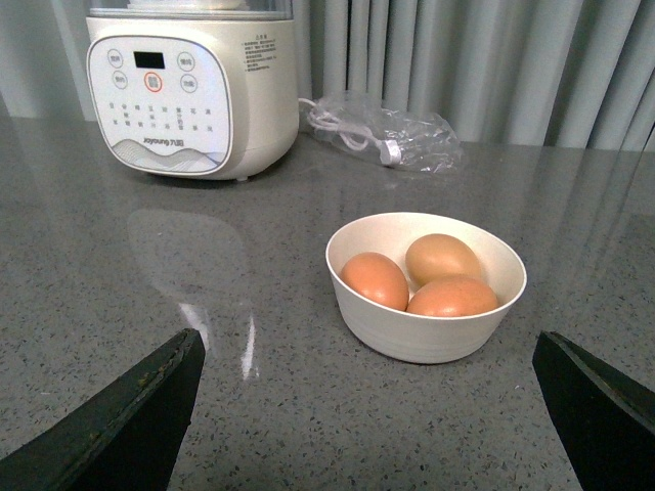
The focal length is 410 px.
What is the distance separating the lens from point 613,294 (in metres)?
0.30

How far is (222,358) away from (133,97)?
0.30m

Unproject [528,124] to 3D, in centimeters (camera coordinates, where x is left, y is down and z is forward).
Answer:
(-31.3, -19.8, 63.2)

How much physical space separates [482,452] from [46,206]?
0.45m

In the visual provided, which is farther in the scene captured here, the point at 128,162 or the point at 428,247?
the point at 128,162

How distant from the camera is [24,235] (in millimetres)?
359

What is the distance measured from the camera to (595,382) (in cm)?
7.9

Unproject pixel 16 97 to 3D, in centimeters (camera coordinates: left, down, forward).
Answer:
(55.6, -27.4, 72.1)

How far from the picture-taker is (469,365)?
0.24m

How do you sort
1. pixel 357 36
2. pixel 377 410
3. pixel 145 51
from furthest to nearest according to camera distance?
pixel 357 36, pixel 145 51, pixel 377 410

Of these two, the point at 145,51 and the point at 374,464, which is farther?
the point at 145,51

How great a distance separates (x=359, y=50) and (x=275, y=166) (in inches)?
9.02

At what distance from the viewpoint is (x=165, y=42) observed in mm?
366

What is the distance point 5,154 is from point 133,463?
25.77 inches

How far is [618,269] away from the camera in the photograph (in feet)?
1.08

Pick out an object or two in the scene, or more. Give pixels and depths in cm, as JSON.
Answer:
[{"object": "white bowl", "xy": [425, 331], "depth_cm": 20.7}]

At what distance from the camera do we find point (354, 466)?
7.18 inches

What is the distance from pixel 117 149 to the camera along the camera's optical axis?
433mm
